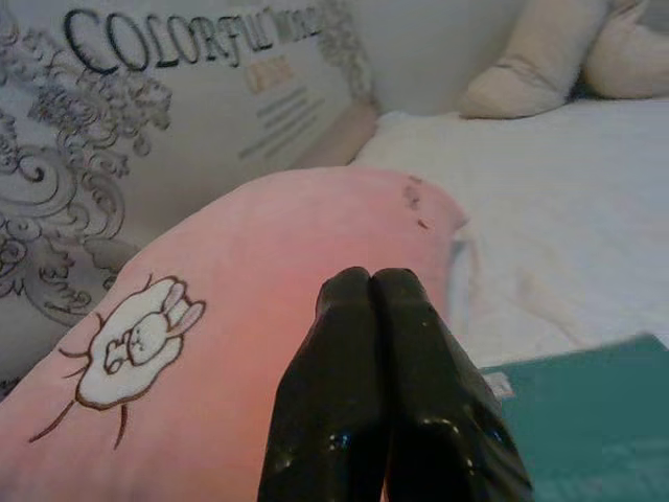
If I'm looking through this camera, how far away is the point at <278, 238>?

Somewhere near 295 mm.

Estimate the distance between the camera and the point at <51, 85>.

370 mm or so.

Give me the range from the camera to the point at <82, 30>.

403 mm or so.

